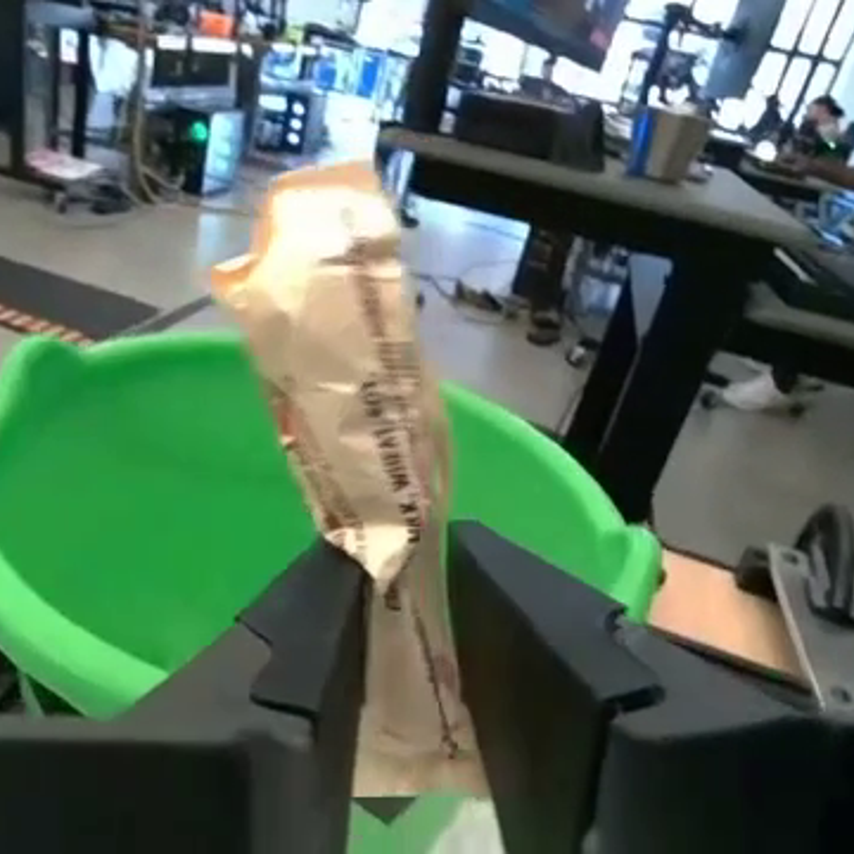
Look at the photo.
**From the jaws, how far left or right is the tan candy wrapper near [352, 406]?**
left: 0.008 m

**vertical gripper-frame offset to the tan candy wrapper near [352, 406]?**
up: 0.026 m

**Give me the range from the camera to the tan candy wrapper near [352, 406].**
about 0.095 m

